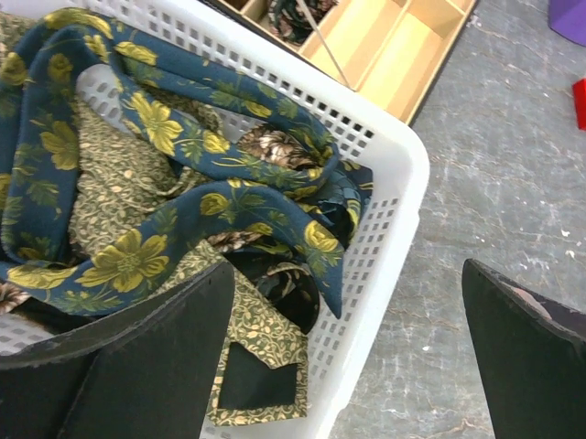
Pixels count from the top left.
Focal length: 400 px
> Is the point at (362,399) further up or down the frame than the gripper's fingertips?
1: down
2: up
1
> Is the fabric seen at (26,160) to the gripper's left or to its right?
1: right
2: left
2
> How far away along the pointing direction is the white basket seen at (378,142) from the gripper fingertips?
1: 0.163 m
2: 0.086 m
1
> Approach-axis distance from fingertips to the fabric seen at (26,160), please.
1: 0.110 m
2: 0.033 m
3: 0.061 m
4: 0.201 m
1
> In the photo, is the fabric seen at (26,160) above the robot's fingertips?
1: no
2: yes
2
